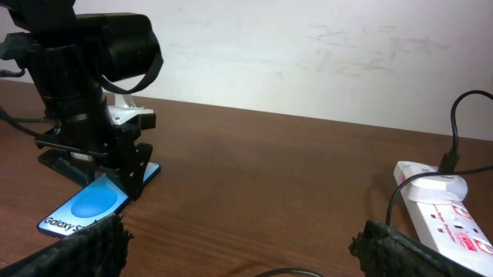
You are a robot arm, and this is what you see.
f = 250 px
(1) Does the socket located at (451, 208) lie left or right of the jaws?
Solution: right
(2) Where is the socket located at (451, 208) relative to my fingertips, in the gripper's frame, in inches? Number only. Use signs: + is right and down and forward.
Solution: (10.2, 5.5, 7.0)
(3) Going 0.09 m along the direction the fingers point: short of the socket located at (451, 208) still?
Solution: yes
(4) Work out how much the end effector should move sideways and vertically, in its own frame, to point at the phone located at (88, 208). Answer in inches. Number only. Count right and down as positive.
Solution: (-7.9, 5.7)
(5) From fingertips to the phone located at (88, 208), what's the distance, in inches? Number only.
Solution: 12.0
